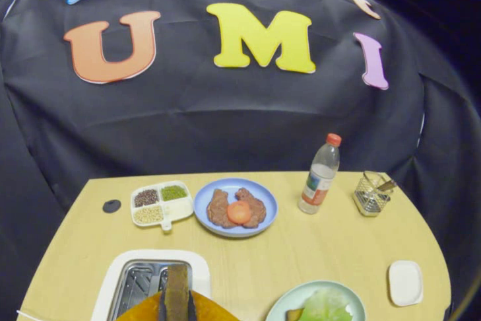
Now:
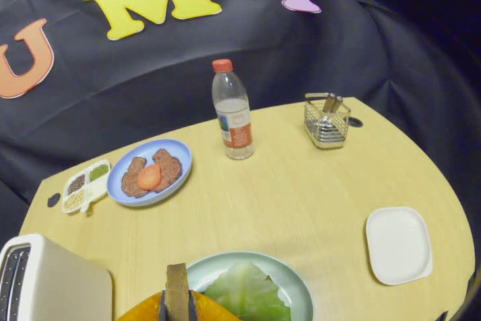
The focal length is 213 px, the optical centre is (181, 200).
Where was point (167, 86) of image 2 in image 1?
[248, 128]
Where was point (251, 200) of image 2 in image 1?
[319, 247]
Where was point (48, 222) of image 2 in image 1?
[107, 228]
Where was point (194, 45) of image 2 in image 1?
[282, 98]
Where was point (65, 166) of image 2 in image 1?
[118, 172]
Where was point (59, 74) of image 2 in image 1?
[151, 78]
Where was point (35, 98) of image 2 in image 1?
[115, 92]
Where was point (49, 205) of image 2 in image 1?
[106, 210]
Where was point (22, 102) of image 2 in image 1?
[99, 90]
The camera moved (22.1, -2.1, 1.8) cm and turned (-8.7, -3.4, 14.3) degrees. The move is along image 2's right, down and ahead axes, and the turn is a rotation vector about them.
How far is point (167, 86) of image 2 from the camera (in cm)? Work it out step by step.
Match in image 1: (248, 128)
Lens distortion: too large to triangulate
Depth by eye ≈ 58.3 cm
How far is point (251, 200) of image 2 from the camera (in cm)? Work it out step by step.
Match in image 1: (319, 247)
Lens distortion: too large to triangulate
Depth by eye ≈ 36.2 cm
